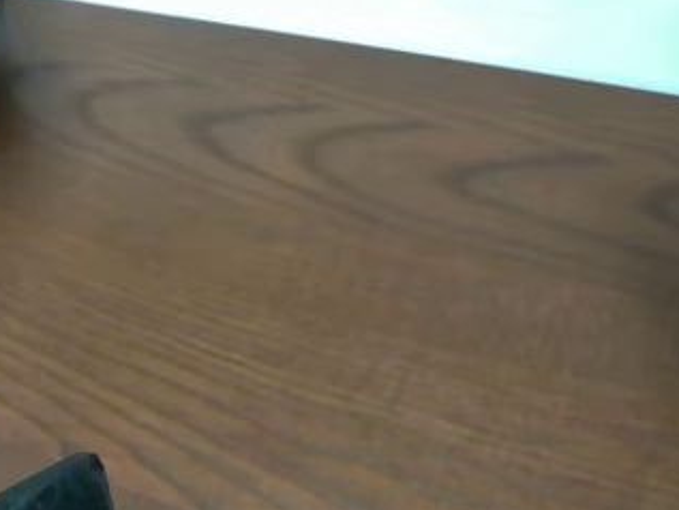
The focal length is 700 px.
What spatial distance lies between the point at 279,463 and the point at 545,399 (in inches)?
5.95

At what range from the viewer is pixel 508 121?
0.474 meters

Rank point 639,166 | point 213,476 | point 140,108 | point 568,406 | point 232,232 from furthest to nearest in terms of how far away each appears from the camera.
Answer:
point 140,108, point 232,232, point 639,166, point 213,476, point 568,406

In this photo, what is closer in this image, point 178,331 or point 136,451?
point 136,451

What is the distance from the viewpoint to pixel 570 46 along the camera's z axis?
17.70 inches

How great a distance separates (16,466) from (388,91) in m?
0.340

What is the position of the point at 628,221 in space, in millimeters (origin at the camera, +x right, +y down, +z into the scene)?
(181, -21, 413)

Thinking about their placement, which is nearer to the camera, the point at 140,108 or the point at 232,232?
the point at 232,232

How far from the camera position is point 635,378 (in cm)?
36.4

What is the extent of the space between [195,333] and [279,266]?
65 millimetres

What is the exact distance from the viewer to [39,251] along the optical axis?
0.514 metres

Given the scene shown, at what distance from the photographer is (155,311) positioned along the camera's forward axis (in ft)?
1.527

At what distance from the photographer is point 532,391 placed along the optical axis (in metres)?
0.376

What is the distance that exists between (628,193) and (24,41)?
0.523m

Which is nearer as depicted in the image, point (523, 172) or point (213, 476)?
point (213, 476)

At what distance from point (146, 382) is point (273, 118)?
0.209 meters

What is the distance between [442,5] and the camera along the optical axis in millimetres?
465

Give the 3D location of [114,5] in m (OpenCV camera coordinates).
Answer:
(-0.191, -0.216, 0.634)

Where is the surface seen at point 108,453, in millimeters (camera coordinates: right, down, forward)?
(-131, 114, 423)

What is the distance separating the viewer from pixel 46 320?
1.586 ft

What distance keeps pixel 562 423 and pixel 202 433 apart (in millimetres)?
204

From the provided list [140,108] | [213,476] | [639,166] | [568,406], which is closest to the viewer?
[568,406]

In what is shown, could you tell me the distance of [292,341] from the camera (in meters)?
0.430
